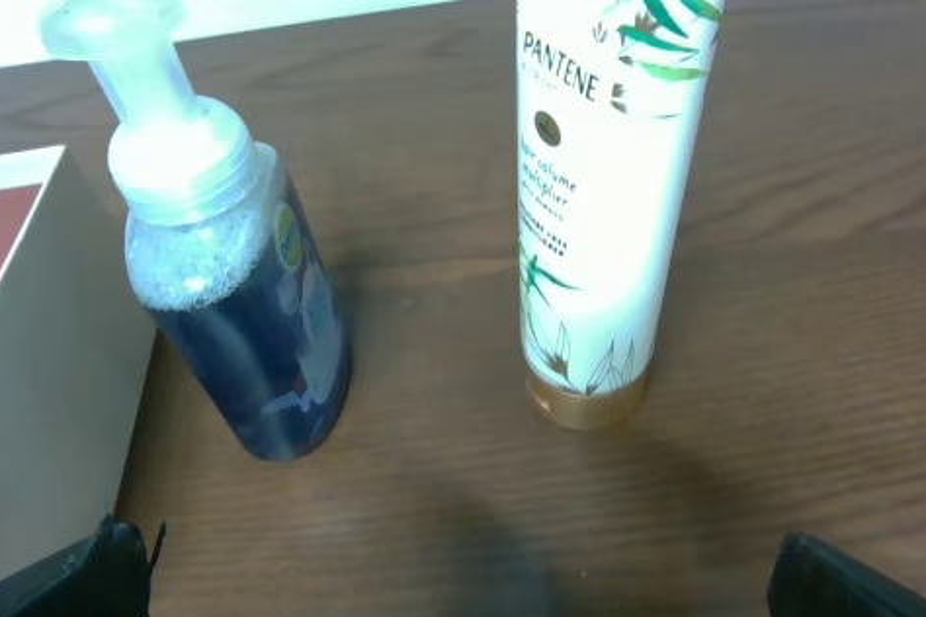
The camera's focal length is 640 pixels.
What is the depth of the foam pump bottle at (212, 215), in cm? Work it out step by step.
Physical span ≈ 5.7 cm
Edge pixels: (126, 248), (292, 185)
Apparent span = √((292 − 126)² + (248 − 185)²) = 178 px
Depth = focal length × physical span ÷ apparent span = 640 × 5.7 ÷ 178 = 20.5 cm
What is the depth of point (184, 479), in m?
0.257
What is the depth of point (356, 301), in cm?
31.1
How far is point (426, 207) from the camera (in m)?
0.354
